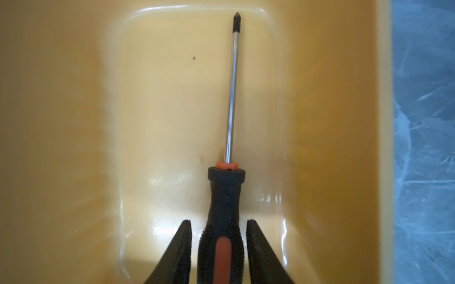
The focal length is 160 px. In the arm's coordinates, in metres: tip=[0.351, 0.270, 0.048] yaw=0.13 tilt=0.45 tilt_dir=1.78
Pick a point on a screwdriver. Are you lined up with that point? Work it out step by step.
Screwdriver: at (225, 196)
Spot straight below the gripper: (221, 229)
Error right in the picture ≈ 0.002 m
Error up in the picture ≈ 0.017 m
Picture right, in the arm's axes = (cos(yaw), sin(yaw)) = (cos(0.13), sin(0.13)) = (0.992, 0.130)
Picture up, in the arm's axes = (-sin(yaw), cos(yaw)) = (-0.130, 0.992)
Move = error right · picture right + error up · picture up = 0.002 · (0.992, 0.130) + 0.017 · (-0.130, 0.992) = (0.000, 0.017) m
New position = tip + move = (0.351, 0.270) + (0.000, 0.017) = (0.351, 0.287) m
Length of the move = √(0.000² + 0.017²) = 0.017 m
Lined up (within 0.02 m)? 0.017 < 0.02, so yes
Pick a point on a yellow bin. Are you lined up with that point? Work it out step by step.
Yellow bin: at (61, 123)
Spot straight below the gripper: (221, 229)
Error right in the picture ≈ -0.094 m
Error up in the picture ≈ 0.060 m
Picture right, in the arm's axes = (cos(yaw), sin(yaw)) = (cos(0.13), sin(0.13)) = (0.992, 0.130)
Picture up, in the arm's axes = (-sin(yaw), cos(yaw)) = (-0.130, 0.992)
Move = error right · picture right + error up · picture up = -0.094 · (0.992, 0.130) + 0.060 · (-0.130, 0.992) = (-0.101, 0.047) m
New position = tip + move = (0.351, 0.270) + (-0.101, 0.047) = (0.250, 0.317) m
Length of the move = √((-0.101)² + 0.047²) = 0.111 m
Lined up (within 0.02 m)? 0.111 ≥ 0.02, so no
